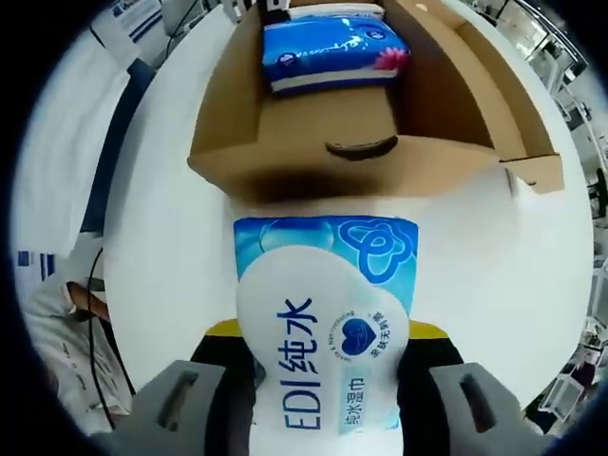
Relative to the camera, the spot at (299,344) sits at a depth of 7 centimeters.
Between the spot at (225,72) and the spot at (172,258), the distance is 17 centimeters.
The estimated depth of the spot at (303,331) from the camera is 7 centimeters.
